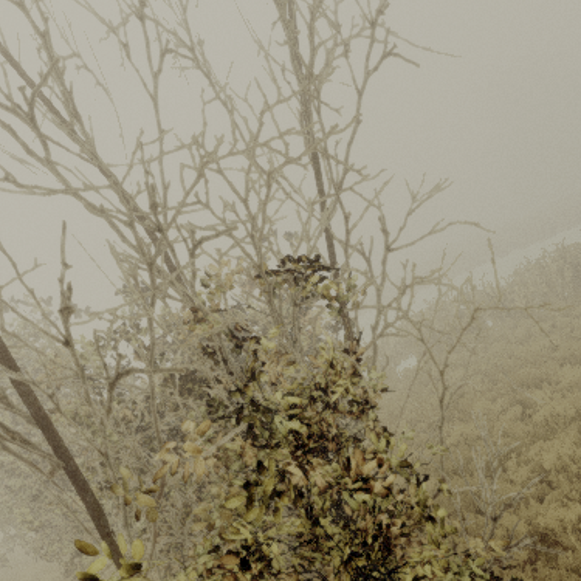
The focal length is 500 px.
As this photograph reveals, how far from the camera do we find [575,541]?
17.8 ft

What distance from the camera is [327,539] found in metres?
2.62

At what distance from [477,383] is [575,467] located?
5633mm

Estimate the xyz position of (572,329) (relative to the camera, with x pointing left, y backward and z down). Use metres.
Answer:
(-7.71, -13.07, 1.12)

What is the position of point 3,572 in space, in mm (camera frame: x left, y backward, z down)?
(8385, -13908, 8329)

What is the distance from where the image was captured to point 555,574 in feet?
15.1

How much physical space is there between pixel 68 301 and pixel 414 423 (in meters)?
10.5

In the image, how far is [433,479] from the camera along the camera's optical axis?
25.9ft

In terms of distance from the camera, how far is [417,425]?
1110 cm

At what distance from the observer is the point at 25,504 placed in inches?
360

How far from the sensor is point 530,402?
947 centimetres

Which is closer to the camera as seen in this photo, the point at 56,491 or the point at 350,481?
the point at 350,481

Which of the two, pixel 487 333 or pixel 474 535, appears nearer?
pixel 474 535

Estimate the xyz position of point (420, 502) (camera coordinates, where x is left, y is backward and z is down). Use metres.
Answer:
(-0.58, -2.04, 0.94)

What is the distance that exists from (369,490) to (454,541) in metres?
2.81

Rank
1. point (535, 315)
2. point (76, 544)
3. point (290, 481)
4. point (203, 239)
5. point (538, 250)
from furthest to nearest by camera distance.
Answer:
point (538, 250) > point (535, 315) > point (203, 239) > point (290, 481) > point (76, 544)

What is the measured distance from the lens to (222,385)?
3.86 metres

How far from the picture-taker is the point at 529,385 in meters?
10.3

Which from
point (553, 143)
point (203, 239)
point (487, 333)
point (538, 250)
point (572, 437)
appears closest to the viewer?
point (203, 239)

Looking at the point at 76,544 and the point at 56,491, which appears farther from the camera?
the point at 56,491
